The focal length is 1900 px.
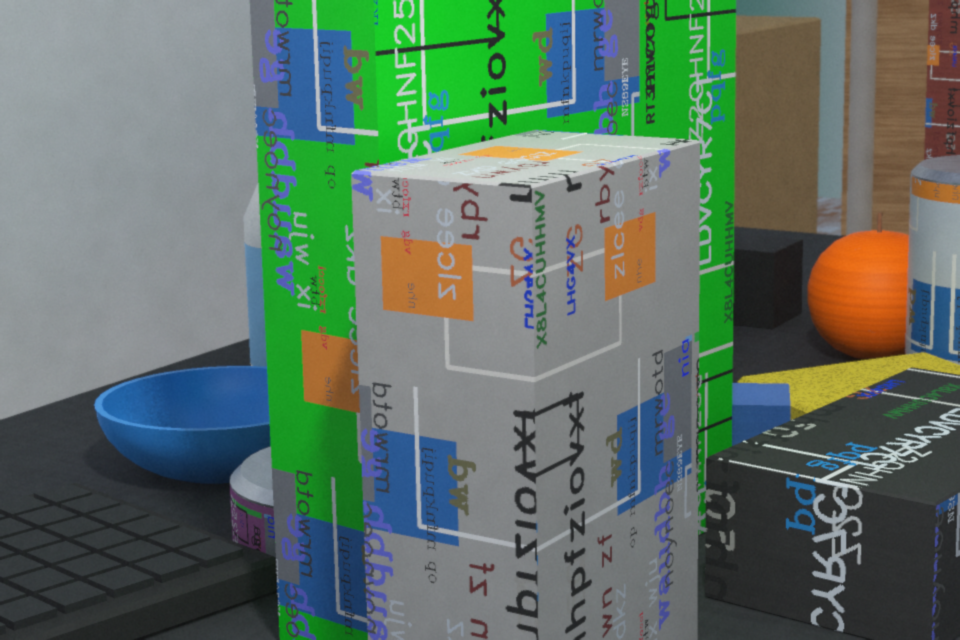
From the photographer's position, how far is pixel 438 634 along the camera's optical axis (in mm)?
539

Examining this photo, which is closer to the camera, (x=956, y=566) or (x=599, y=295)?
(x=599, y=295)

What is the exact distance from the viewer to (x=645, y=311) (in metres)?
0.552

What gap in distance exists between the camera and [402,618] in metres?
0.545

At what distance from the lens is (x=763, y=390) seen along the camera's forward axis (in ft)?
2.600

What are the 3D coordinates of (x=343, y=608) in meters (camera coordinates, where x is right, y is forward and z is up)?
(-0.043, 0.602, -0.092)

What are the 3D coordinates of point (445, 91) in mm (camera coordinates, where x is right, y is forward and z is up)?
(-10, 575, 69)

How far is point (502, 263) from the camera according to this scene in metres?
0.502

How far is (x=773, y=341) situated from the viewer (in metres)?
1.020

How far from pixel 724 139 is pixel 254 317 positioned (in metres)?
0.306

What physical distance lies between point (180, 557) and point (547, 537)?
189 mm

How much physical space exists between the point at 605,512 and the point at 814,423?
163 millimetres

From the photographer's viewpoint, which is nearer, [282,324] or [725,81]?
[282,324]

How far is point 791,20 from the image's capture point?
300.3 cm

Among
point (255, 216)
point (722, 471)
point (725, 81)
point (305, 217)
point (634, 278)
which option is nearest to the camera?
point (634, 278)

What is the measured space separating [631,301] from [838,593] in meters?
0.144

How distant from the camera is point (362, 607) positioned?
596mm
